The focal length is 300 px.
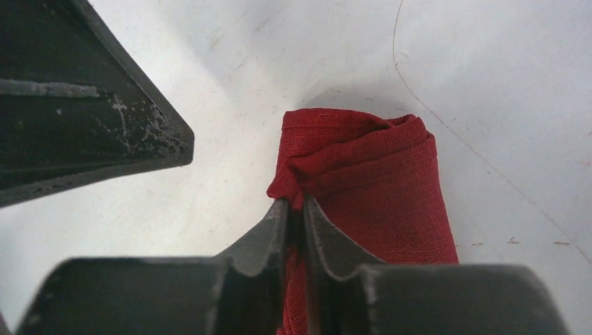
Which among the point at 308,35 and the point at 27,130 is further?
the point at 308,35

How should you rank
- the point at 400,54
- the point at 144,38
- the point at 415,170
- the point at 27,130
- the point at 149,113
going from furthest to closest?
1. the point at 144,38
2. the point at 400,54
3. the point at 415,170
4. the point at 149,113
5. the point at 27,130

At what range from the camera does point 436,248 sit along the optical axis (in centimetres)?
13.4

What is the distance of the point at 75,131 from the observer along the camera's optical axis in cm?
7.4

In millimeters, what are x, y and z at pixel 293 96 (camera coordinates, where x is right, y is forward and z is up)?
(-3, 167, 39)

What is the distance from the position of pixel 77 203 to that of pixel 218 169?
0.345 ft

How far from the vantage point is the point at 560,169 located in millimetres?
136

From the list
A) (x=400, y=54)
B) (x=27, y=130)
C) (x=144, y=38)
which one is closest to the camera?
(x=27, y=130)

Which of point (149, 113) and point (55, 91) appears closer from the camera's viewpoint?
point (55, 91)

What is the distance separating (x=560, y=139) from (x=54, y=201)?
0.30 metres

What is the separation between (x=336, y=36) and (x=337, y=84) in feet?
0.09

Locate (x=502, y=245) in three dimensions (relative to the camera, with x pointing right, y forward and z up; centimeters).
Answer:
(9.6, 14.0, -3.6)

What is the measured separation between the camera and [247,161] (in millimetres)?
171

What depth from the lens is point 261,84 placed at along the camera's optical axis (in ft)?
0.56

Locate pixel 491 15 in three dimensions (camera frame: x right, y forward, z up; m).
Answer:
(0.095, 0.146, 0.075)

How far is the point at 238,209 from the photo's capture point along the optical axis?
171 millimetres

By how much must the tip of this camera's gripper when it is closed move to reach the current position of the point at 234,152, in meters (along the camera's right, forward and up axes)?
(-0.035, 0.024, 0.026)

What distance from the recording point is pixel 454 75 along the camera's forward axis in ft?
0.49

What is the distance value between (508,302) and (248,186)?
14.8 cm

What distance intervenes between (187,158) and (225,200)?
2.82 inches

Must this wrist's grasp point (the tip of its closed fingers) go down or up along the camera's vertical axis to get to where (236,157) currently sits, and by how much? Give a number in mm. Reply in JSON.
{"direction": "up", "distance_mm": 23}

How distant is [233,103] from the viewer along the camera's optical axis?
6.87 inches

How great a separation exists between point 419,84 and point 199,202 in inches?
5.41

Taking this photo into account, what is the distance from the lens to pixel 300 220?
0.439ft

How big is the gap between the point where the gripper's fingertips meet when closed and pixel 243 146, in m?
0.05

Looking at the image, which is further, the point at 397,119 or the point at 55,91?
the point at 397,119

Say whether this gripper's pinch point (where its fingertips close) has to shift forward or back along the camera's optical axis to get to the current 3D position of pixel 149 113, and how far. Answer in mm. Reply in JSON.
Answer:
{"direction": "back", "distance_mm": 60}
